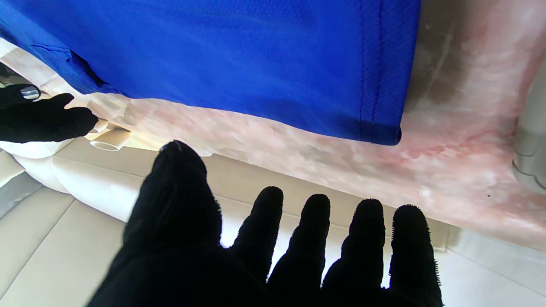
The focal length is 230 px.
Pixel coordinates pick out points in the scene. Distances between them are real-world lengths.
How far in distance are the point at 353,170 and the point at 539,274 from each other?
0.186m

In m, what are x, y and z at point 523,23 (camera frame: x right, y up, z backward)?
(0.091, 0.049, -0.083)

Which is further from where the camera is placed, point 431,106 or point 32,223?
point 32,223

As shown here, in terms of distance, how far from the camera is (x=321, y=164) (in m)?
0.248

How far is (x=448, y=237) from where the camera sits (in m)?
0.241

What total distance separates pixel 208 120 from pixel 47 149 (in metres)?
0.493

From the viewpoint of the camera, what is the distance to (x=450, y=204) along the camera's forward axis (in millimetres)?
204

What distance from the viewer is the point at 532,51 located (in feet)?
0.290

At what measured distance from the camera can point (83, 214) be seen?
404 mm

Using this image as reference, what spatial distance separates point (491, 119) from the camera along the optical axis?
0.120m

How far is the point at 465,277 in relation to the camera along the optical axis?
0.739 feet

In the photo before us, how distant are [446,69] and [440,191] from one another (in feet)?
0.400

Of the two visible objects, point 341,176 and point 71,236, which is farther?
point 71,236

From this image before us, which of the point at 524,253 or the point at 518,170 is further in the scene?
the point at 524,253

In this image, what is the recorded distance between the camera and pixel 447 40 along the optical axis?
0.101 metres

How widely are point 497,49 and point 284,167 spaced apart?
227 millimetres

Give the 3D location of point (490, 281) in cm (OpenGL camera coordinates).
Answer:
(20.4, -11.8, -21.7)
